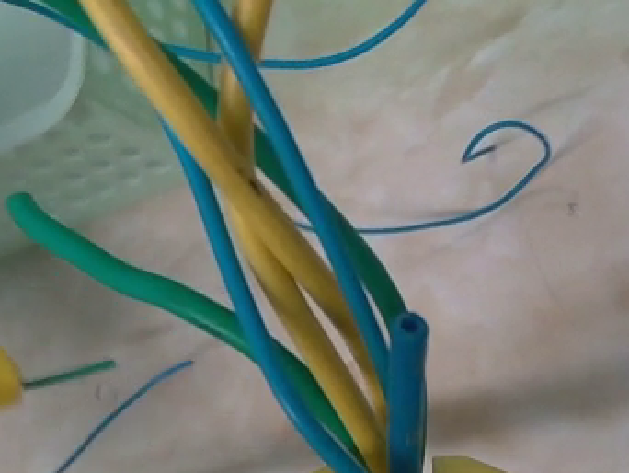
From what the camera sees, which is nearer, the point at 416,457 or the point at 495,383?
the point at 416,457

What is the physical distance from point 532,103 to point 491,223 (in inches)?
1.76

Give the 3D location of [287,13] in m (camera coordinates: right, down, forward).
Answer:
(-0.011, -0.096, 0.315)

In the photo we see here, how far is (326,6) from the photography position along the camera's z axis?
305mm

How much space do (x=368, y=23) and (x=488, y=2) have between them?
51 millimetres

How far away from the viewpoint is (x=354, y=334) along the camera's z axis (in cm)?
7.7

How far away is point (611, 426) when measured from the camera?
20.2 cm

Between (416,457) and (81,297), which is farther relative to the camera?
(81,297)

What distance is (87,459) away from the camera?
11.97 inches

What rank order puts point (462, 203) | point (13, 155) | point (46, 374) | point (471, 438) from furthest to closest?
point (46, 374)
point (13, 155)
point (462, 203)
point (471, 438)

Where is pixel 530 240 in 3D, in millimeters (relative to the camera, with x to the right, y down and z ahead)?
(71, 1, 230)

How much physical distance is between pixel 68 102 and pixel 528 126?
0.15 m

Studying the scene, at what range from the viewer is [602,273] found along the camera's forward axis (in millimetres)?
215

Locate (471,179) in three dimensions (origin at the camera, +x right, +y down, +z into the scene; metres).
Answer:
(0.055, -0.020, 0.247)

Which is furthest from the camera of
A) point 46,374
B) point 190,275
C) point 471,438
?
point 46,374

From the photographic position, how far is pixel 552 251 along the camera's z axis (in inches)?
8.85

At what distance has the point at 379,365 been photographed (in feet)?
0.24

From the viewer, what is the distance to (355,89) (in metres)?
0.28

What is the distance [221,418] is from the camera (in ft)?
0.90

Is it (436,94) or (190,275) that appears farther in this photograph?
(190,275)

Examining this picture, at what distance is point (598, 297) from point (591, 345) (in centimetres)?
1.5

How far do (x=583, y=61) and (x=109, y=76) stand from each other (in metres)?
0.16
